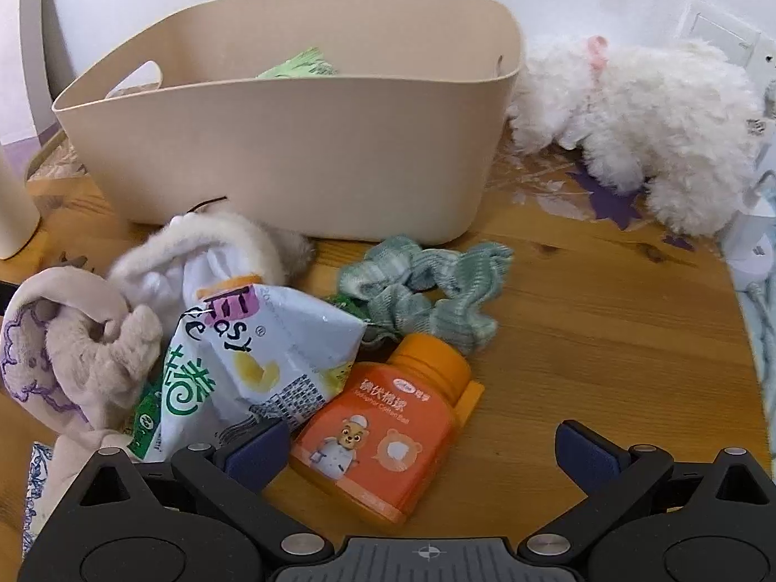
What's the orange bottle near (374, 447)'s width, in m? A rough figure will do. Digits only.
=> 0.05
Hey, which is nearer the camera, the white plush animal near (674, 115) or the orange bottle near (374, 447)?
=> orange bottle
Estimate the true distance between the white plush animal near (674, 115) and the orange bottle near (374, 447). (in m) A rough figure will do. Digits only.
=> 0.28
